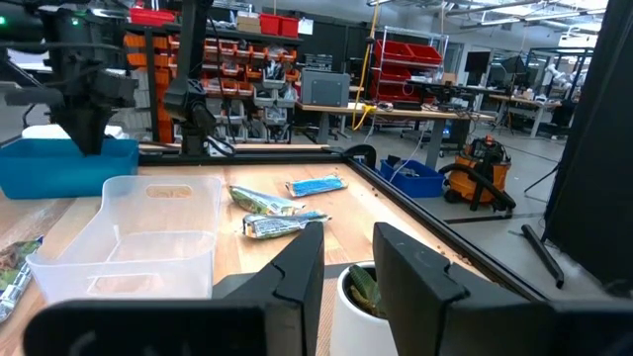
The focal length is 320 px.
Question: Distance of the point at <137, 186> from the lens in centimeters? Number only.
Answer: 41.1

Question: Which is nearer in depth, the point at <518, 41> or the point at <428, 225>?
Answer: point at <428, 225>

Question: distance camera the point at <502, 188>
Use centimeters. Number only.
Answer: 271.4

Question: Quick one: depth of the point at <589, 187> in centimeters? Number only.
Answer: 195.7

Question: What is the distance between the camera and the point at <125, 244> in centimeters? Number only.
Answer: 40.4

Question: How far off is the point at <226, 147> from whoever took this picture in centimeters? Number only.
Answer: 76.2

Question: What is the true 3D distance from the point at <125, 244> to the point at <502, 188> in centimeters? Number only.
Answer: 293.9

